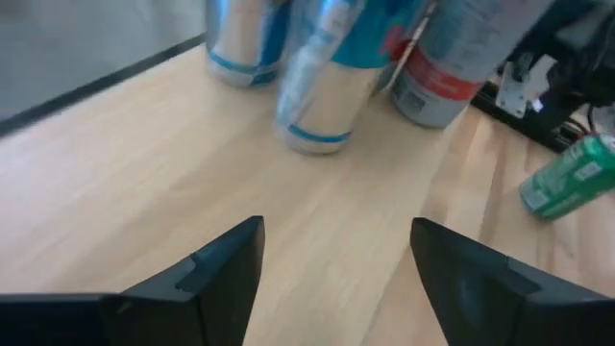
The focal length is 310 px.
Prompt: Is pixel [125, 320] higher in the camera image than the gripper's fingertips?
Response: No.

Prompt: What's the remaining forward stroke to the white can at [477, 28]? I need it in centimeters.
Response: Approximately 9.7 cm.

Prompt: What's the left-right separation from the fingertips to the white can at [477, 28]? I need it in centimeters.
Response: Approximately 8.4 cm right.

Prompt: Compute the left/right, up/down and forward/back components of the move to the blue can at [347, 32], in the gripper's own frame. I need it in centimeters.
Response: The fingertips will meet the blue can at [347, 32] after a gripper-frame move of 0.6 cm right, 6.8 cm up and 5.3 cm forward.

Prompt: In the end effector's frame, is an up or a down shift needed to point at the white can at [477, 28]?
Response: In the end effector's frame, pointing straight at the white can at [477, 28] requires the gripper to move up.

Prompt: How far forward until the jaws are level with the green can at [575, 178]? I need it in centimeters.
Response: Still 24.9 cm.

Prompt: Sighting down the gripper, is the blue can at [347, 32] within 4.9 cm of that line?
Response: No

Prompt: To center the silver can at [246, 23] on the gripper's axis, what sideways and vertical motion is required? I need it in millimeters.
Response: It's 46 mm left and 76 mm up in the gripper's frame.

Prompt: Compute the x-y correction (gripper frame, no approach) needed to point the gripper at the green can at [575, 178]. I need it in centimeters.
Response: In the end effector's frame, pointing the fingers straight at the green can at [575, 178] calls for a shift of 30.5 cm right and 7.3 cm down.

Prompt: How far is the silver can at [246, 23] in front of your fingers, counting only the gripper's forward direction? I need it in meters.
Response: Something like 0.096 m.

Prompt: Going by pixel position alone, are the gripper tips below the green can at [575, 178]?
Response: Yes.

